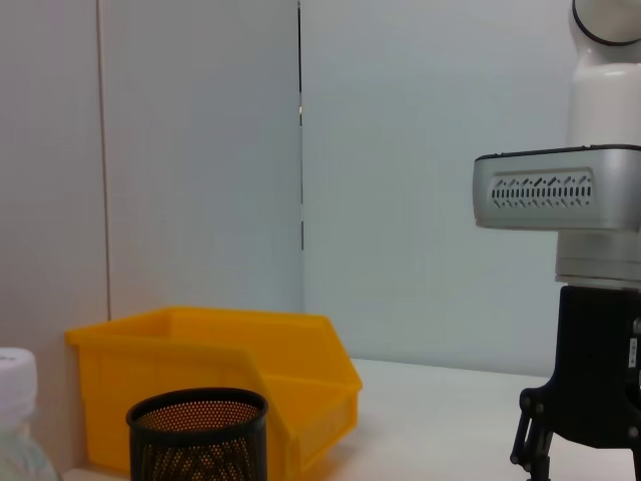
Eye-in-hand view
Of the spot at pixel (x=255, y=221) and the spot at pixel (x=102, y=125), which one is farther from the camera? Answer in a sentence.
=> The spot at pixel (x=255, y=221) is deeper.
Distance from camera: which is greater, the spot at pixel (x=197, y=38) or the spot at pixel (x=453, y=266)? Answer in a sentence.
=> My answer is the spot at pixel (x=453, y=266).
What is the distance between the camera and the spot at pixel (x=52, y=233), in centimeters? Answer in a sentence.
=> The spot at pixel (x=52, y=233) sits about 50.4cm away.
